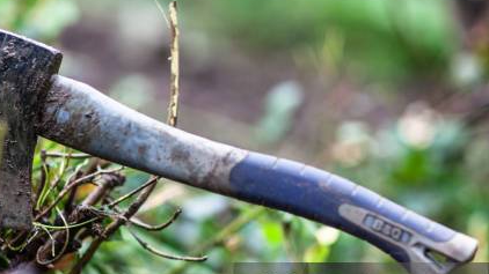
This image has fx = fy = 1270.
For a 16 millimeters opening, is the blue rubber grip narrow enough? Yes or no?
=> no
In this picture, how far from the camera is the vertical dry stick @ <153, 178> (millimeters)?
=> 908 millimeters, roughly.
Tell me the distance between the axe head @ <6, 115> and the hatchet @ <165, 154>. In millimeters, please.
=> Approximately 111 millimeters.
